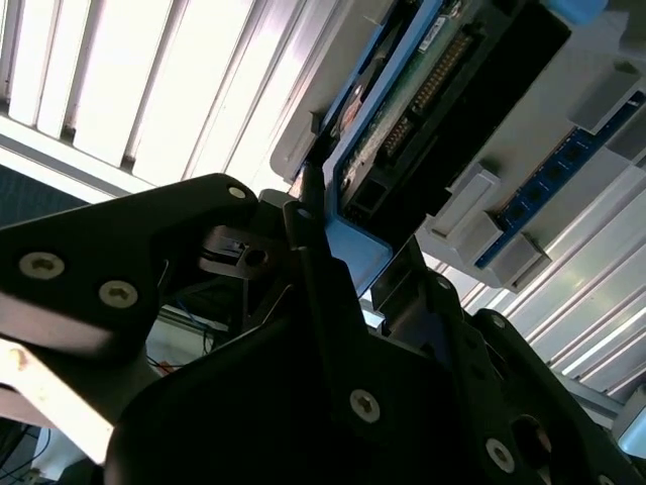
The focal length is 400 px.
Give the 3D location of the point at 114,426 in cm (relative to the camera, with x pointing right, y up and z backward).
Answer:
(-2.9, -2.6, -5.5)

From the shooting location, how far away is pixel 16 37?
0.230 m

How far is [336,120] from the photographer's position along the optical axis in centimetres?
21.1

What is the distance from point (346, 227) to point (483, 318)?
0.048 meters

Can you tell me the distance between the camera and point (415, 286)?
11.8 centimetres

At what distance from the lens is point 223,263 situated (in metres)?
0.104

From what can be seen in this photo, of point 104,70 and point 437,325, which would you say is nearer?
point 437,325

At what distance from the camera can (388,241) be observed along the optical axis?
12.0 cm

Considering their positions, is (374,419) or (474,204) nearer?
(374,419)

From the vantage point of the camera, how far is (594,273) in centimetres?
31.2

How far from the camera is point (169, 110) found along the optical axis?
0.824 ft

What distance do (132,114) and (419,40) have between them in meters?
0.203

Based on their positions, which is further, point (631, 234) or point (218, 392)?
point (631, 234)

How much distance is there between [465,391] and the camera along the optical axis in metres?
0.075

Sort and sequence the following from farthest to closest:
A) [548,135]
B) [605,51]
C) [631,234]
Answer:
[631,234], [548,135], [605,51]

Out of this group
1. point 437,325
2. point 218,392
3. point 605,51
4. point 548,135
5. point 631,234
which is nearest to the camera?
point 218,392

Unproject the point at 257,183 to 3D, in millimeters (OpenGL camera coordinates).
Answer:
(-44, 39, -277)

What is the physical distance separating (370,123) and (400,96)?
0.057 feet

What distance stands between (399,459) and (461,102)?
82mm

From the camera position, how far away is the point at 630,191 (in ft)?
0.902

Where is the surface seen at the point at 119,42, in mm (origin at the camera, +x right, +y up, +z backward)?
(-118, 115, -230)

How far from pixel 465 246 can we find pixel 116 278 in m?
0.255

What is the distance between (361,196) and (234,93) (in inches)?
6.54
